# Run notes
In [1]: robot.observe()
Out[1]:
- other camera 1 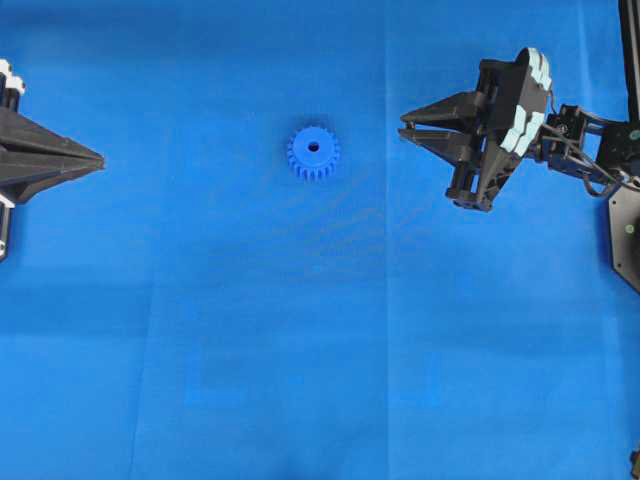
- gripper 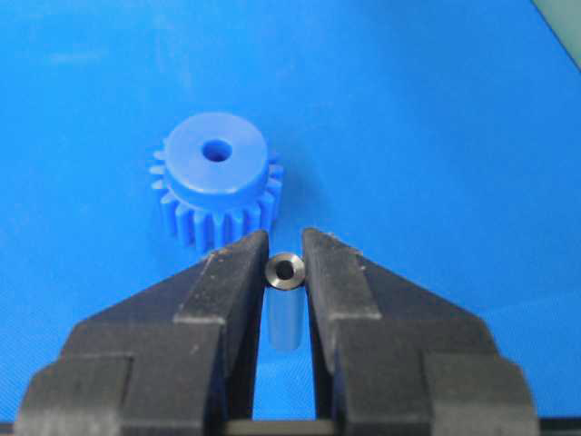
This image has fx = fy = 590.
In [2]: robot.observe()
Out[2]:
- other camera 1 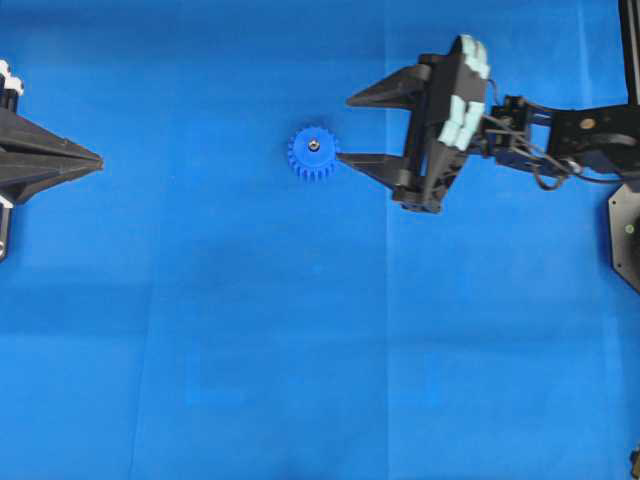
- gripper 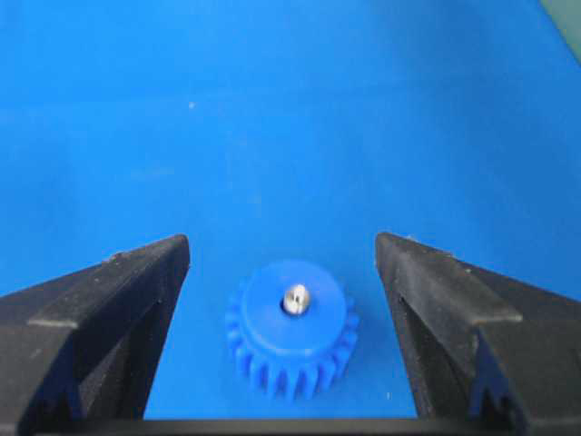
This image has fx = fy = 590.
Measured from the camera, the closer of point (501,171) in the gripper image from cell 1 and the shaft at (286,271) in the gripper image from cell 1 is the shaft at (286,271) in the gripper image from cell 1.
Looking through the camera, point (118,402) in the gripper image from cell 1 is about 3 in away.
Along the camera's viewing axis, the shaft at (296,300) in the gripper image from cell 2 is 11 in out.
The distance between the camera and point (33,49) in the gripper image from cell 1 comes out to 14 in.
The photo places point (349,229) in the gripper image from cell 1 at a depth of 12 in.
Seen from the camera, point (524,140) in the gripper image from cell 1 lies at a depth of 14 in.
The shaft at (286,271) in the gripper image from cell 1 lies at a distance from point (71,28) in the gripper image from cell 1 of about 11 in.
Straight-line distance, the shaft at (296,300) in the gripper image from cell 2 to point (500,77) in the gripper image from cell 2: 10 in.
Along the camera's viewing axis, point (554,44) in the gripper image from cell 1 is 16 in out.
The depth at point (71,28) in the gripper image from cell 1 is 15 in.
